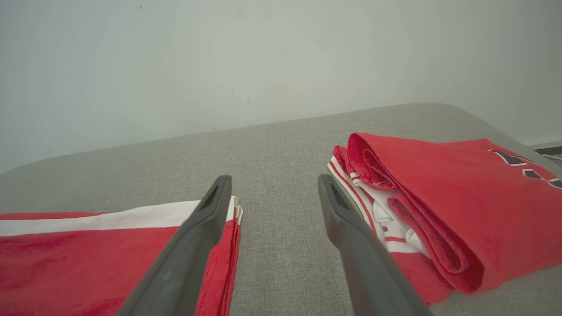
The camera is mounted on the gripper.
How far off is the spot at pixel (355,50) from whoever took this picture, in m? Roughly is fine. 0.50 meters.
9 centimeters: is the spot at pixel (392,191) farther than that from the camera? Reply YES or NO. YES.
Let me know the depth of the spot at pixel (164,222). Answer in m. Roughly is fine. 0.22 meters.
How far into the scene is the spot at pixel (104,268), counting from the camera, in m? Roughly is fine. 0.19 meters.
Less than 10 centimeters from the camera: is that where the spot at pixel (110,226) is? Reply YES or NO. NO.
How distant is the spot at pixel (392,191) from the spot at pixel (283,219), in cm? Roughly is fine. 11 centimeters.
